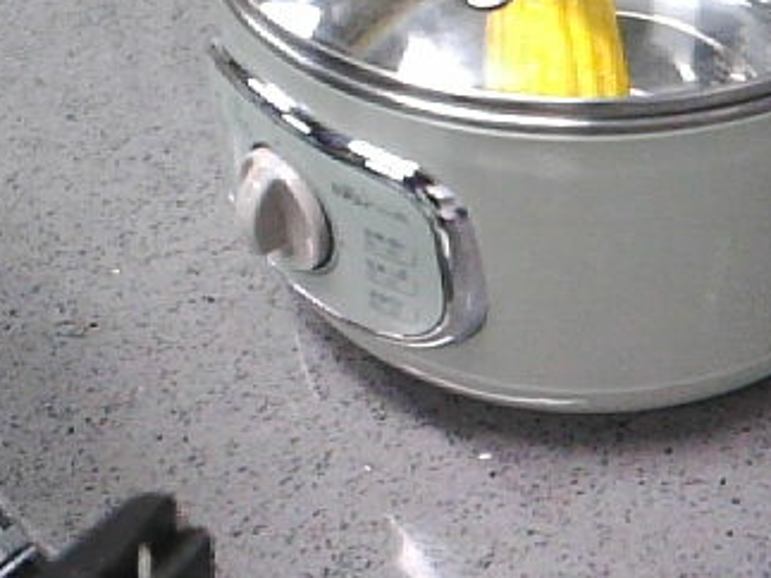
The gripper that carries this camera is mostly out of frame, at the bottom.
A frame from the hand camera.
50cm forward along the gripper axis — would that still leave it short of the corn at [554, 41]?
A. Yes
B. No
B. No
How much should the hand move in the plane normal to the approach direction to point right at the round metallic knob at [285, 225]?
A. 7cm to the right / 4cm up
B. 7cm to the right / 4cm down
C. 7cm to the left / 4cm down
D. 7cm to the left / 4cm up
C. 7cm to the left / 4cm down
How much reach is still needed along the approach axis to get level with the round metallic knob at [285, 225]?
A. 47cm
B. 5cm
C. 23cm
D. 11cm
C. 23cm
